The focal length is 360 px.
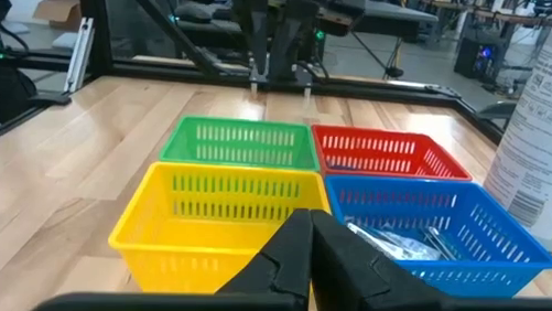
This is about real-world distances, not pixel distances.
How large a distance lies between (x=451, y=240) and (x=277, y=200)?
0.173m

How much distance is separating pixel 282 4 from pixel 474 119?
48.8cm

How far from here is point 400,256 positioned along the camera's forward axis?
30.1 cm

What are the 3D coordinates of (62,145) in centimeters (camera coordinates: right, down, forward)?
(-27.3, -1.3, 45.7)

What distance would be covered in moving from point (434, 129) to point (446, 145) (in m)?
0.063

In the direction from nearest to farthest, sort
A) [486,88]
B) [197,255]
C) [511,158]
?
[197,255] → [511,158] → [486,88]

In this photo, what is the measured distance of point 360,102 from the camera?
0.720 metres

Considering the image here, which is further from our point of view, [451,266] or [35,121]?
[35,121]

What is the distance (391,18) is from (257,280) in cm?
109.1

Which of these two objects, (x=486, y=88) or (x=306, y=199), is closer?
(x=306, y=199)

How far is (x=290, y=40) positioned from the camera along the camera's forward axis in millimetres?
349

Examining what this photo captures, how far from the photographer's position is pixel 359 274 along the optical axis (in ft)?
0.214

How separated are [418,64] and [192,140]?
17.037 feet

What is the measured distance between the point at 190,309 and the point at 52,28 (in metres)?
5.246

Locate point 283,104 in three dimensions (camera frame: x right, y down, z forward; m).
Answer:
(0.015, -0.094, 0.665)

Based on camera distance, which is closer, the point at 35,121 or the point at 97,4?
the point at 35,121

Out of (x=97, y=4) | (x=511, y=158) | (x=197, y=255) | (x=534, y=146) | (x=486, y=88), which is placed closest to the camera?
(x=197, y=255)

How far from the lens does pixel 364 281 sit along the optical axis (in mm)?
63

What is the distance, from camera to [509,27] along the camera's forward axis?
4492mm

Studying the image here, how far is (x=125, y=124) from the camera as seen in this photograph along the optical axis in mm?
528

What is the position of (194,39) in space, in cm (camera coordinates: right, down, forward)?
(-23.0, -32.8, 101.6)

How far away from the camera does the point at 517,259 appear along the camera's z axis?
27.1 centimetres

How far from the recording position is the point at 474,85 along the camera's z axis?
14.590 ft
